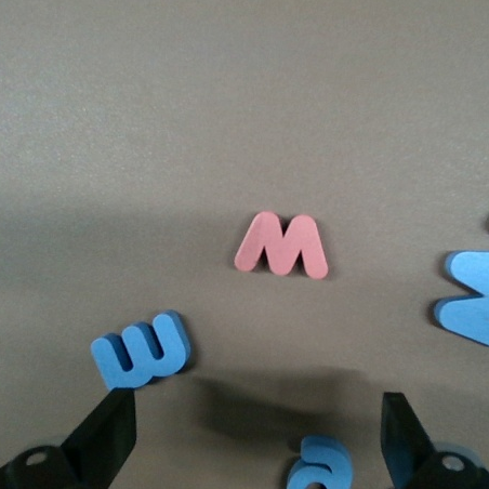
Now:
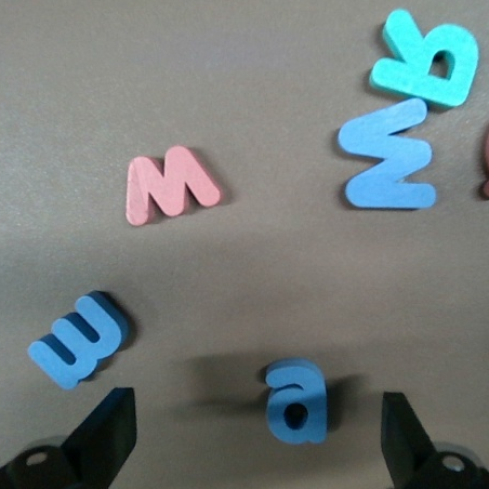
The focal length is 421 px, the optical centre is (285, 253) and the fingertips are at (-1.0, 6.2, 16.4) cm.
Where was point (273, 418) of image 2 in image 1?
[293, 487]
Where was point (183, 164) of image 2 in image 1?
[305, 233]
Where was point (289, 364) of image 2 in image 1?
[327, 444]
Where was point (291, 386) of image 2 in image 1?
[322, 466]
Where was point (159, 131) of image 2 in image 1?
[292, 193]
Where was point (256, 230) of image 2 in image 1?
[343, 312]
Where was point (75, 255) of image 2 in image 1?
[170, 273]
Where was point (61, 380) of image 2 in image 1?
[110, 382]
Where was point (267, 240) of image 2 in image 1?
[349, 325]
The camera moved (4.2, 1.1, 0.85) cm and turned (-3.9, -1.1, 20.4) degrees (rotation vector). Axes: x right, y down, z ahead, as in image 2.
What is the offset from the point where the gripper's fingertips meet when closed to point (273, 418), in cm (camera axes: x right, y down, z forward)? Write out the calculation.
Match in image 1: (293, 487)
Lens distortion: small
Corrected for the turn = (293, 487) rotated by (3.9, 1.1, -20.4) degrees = (374, 434)
Shift in x = 374 - 273 = 101 px
Pixels from centre = 374 - 285 = 89 px
Depth = (focal length × move right - pixels from centre × move ahead) / shift = (421 × 4.2 - 89 × 0.85) / 101 = (1768.2 - 75.65) / 101 = 1692.55 / 101 = 16.8 cm
Right of the camera = (x - centre x) × depth / focal length = (273 - 285) × 16.8 / 421 = -0.5 cm
Down from the camera = (y - centre y) × depth / focal length = (418 - 253) × 16.8 / 421 = 6.6 cm
Offset = (right, down, depth) - fingertips = (-0.5, 6.6, 16.8) - (-1.0, 6.2, 16.4) = (0.5, 0.4, 0.4) cm
Between the fingers? yes
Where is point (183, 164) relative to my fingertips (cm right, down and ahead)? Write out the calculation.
Match in image 1: (305, 233)
Lens distortion: small
Corrected for the turn = (305, 233) rotated by (3.9, 1.1, -20.4) degrees = (300, 198)
Shift in x = 300 - 183 = 117 px
Pixels from centre = 300 - 285 = 15 px
Depth = (focal length × move right - pixels from centre × move ahead) / shift = (421 × 4.2 - 15 × 0.85) / 117 = (1768.2 - 12.75) / 117 = 1755.45 / 117 = 15.0 cm
Right of the camera = (x - centre x) × depth / focal length = (183 - 285) × 15.0 / 421 = -3.6 cm
Down from the camera = (y - centre y) × depth / focal length = (164 - 253) × 15.0 / 421 = -3.2 cm
Offset = (right, down, depth) - fingertips = (-3.6, -3.2, 15.0) - (-1.0, 6.2, 16.4) = (-2.6, -9.4, -1.4) cm
Between the fingers? no
